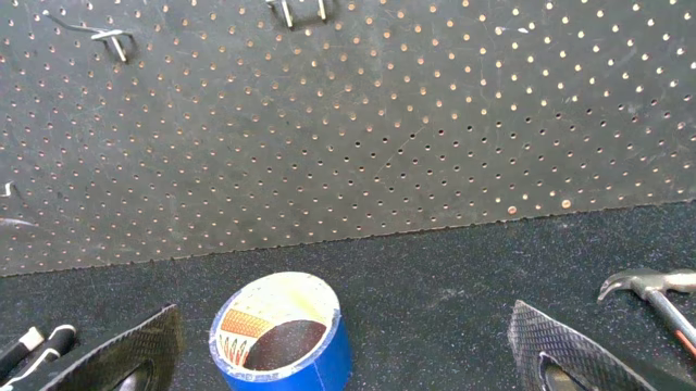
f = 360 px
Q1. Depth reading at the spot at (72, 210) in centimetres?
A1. About 39.1 cm.

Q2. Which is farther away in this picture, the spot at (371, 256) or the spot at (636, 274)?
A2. The spot at (371, 256).

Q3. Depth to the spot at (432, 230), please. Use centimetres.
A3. About 36.6 cm.

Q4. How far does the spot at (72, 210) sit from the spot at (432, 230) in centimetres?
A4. About 39.3 cm.

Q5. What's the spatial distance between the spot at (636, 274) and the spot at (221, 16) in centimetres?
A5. About 38.4 cm.

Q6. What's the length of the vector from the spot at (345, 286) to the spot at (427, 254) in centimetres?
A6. About 8.4 cm.

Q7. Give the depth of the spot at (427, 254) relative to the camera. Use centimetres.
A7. About 33.7 cm.

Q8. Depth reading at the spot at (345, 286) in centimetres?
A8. About 32.1 cm.

